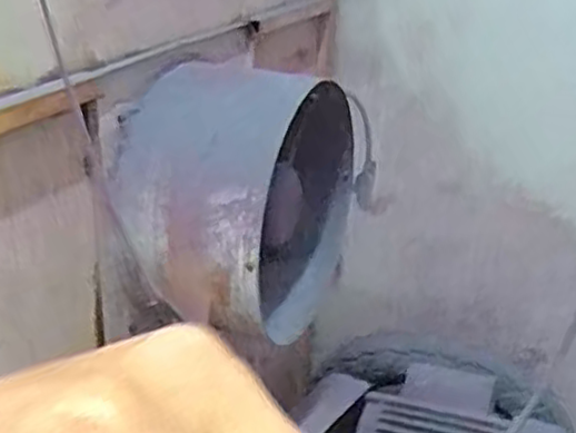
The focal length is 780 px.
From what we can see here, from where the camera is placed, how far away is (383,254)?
1487 millimetres

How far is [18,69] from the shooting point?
2.087 ft

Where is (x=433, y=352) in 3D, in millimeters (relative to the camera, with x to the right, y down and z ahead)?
(245, 229, 1317)

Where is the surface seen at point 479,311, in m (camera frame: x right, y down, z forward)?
(0.362, 0.178, 1.470)

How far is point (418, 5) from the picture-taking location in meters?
1.325

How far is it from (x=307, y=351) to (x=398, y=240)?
282 mm

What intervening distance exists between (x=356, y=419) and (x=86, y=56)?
0.708 meters

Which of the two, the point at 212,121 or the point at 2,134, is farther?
the point at 212,121

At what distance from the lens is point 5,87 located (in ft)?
2.062

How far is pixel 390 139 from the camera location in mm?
1415

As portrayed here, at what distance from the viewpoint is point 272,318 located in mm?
933

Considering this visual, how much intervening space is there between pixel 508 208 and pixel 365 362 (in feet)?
1.264

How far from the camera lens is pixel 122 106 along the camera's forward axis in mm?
777

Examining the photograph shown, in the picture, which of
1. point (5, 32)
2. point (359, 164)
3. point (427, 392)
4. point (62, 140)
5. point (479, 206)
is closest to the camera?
point (5, 32)

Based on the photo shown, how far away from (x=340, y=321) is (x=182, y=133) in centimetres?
81.7

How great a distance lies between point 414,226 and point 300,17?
20.42 inches

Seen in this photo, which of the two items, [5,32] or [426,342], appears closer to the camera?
[5,32]

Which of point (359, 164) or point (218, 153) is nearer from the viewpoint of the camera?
point (218, 153)

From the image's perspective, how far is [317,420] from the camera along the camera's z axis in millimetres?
1087

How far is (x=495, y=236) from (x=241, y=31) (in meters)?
0.688

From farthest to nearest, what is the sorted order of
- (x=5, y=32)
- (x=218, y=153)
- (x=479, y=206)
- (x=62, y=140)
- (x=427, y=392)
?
(x=479, y=206), (x=427, y=392), (x=218, y=153), (x=62, y=140), (x=5, y=32)

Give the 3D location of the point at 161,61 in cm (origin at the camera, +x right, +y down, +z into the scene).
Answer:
(-13.4, -16.4, 83.9)

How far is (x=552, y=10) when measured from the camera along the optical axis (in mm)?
1306
